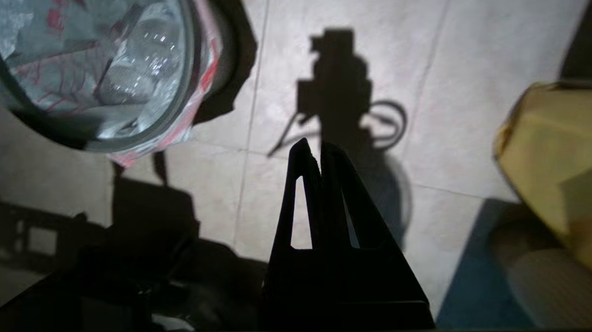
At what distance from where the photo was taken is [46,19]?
0.37 m

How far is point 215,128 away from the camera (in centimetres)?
64.3

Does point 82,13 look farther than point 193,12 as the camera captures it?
Yes

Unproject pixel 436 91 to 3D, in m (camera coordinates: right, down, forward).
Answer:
(0.257, -0.138, 0.581)

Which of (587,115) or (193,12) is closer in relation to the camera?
(193,12)

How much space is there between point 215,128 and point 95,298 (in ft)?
1.16

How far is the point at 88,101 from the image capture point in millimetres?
404

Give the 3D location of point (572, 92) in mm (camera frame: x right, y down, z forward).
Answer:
(408, -109, 467)

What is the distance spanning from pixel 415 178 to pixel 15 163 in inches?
34.81

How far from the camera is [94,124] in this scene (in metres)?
0.39

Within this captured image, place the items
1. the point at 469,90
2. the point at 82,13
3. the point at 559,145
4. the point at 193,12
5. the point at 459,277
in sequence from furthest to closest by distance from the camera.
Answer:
the point at 459,277 → the point at 469,90 → the point at 559,145 → the point at 82,13 → the point at 193,12

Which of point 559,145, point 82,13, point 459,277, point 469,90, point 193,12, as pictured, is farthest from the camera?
point 459,277

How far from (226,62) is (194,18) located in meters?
0.20

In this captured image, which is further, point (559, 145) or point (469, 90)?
point (469, 90)

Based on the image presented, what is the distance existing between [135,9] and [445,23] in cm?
49.0

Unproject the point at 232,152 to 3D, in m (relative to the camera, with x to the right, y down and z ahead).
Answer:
(-0.134, -0.029, 0.655)

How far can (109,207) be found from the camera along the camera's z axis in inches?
28.39

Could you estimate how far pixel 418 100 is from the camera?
1.929 feet

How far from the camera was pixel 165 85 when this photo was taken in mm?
380

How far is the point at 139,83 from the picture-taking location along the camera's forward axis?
0.41 meters

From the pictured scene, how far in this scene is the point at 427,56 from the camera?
0.56 m

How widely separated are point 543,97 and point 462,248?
0.32 m

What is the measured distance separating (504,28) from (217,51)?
0.50 meters
